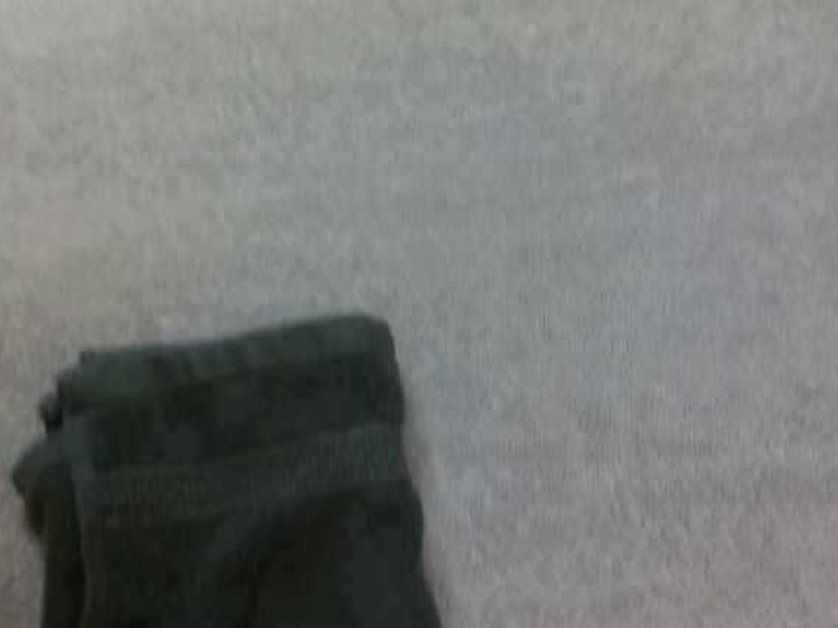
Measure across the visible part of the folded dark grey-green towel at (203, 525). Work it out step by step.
Real span ≈ 13.5 cm
Endpoints: (44, 548), (418, 496)
Apparent span = √((418 - 44)² + (548 - 496)²) = 378 px
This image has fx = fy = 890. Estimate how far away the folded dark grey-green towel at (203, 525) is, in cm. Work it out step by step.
Distance = focal length × real span / apparent span = 890 × 13.5 / 378 = 31.8 cm
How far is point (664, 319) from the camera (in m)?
0.38
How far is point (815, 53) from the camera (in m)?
0.42
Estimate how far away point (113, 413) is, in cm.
33.7
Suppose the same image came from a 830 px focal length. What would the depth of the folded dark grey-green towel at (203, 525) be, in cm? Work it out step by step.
Distance = focal length × real span / apparent span = 830 × 13.5 / 378 = 29.6 cm
